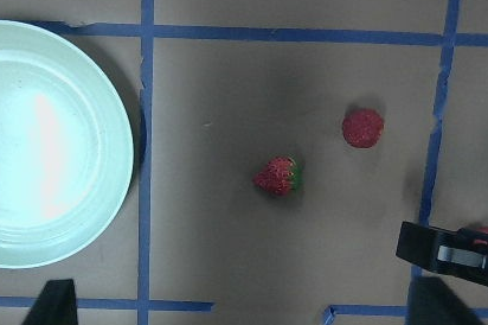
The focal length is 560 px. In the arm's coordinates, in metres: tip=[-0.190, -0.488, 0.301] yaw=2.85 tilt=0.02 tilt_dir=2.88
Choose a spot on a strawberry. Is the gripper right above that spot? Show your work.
Strawberry: pixel (280, 179)
Spot straight below the gripper: (215, 132)
Offset right in the image ≈ 0.049 m
Offset up in the image ≈ -0.033 m
Image right, in the arm's axes = (cos(yaw), sin(yaw)) = (cos(2.85), sin(2.85)) = (-0.958, 0.287)
Image up, in the arm's axes = (-sin(yaw), cos(yaw)) = (-0.287, -0.958)
Move = offset right * image right + offset up * image up = 0.049 * (-0.958, 0.287) + (-0.033) * (-0.287, -0.958) = (-0.037, 0.046) m
Goal = tip + move = (-0.190, -0.488) + (-0.037, 0.046) = (-0.227, -0.442) m
Length of the move = sqrt((-0.037)^2 + 0.046^2) = 0.059 m
Lined up (within 0.02 m)? 0.059 >= 0.02, so no
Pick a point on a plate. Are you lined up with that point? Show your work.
Plate: pixel (6, 145)
Spot straight below the gripper: (215, 132)
Offset right in the image ≈ -0.168 m
Offset up in the image ≈ -0.006 m
Image right, in the arm's axes = (cos(yaw), sin(yaw)) = (cos(2.85), sin(2.85)) = (-0.958, 0.287)
Image up, in the arm's axes = (-sin(yaw), cos(yaw)) = (-0.287, -0.958)
Move = offset right * image right + offset up * image up = -0.168 * (-0.958, 0.287) + (-0.006) * (-0.287, -0.958) = (0.163, -0.042) m
Goal = tip + move = (-0.190, -0.488) + (0.163, -0.042) = (-0.027, -0.530) m
Length of the move = sqrt(0.163^2 + (-0.042)^2) = 0.168 m
Lined up (within 0.02 m)? 0.168 >= 0.02, so no
